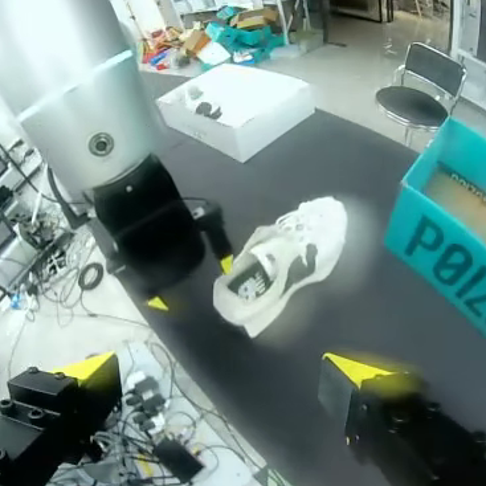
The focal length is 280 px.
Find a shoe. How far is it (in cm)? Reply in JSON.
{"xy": [285, 258], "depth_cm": 40.4}
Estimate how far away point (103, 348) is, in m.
1.343
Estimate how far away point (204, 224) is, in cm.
28.9
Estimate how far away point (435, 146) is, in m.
0.376
